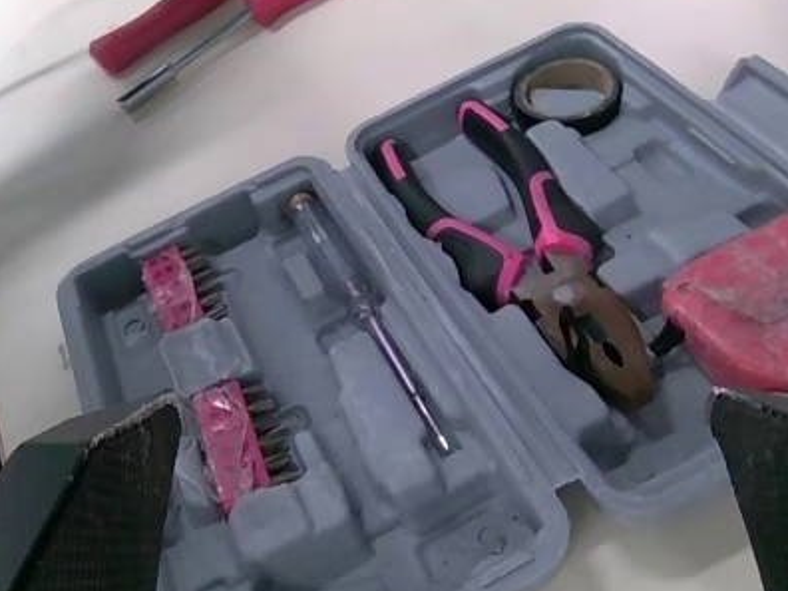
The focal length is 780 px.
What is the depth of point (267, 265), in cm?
30.5
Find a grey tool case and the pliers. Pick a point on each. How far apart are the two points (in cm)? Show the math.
Grey tool case: pixel (343, 572), depth: about 22.1 cm
Pliers: pixel (586, 323), depth: about 24.2 cm
Offset across the image: about 10.3 cm
Depth offset = 24.2 - 22.1 = 2.1 cm
Straight-line distance = sqrt(offset across the image^2 + depth offset^2) = sqrt(10.3^2 + 2.1^2) = 10.5 cm
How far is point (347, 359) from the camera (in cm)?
25.7
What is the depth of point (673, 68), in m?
0.331
